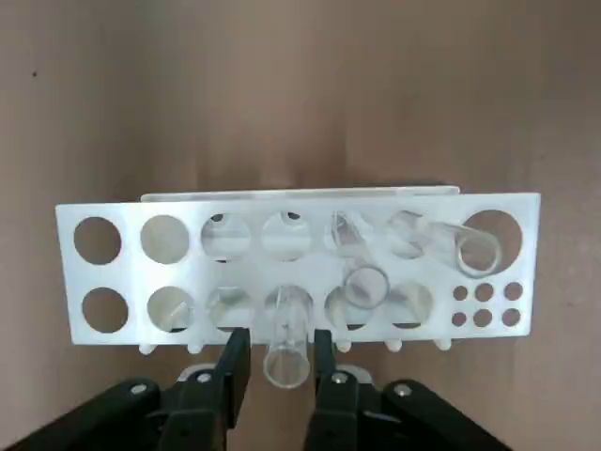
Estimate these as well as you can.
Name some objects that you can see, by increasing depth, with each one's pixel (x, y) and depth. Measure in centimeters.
- clear test tube: [286, 365], 13.6 cm
- clear test tube: [476, 254], 16.5 cm
- clear test tube: [365, 285], 16.7 cm
- white test tube rack: [189, 270], 16.9 cm

